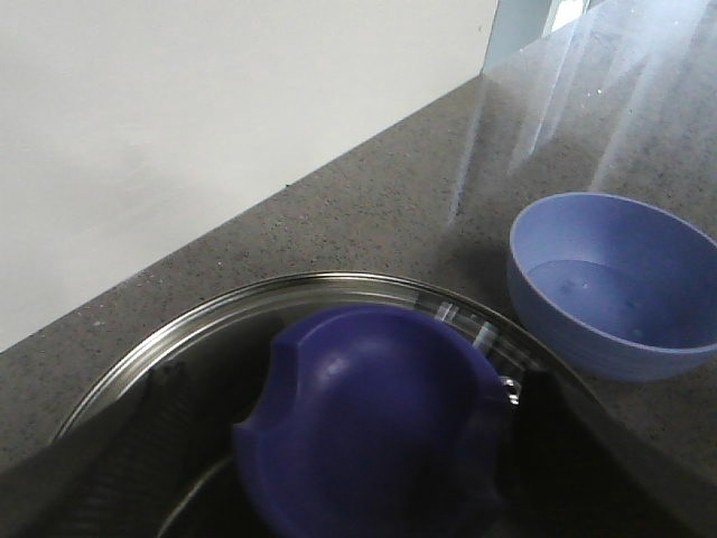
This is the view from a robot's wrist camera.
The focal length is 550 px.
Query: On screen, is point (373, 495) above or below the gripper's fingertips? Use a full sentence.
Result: Point (373, 495) appears below the gripper's fingertips in the 2D image.
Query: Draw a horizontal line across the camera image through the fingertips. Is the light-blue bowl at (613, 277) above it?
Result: Yes.
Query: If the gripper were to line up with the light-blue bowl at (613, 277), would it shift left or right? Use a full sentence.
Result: Aligning the TCP with the light-blue bowl requires a shift to the right.
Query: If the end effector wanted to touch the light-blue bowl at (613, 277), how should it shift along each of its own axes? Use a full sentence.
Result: The hand-frame displacement from the fingertips to the light-blue bowl at (613, 277) is 198 millimeters to the right, 99 millimeters down and 289 millimeters forward.
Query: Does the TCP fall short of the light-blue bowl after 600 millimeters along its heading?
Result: No
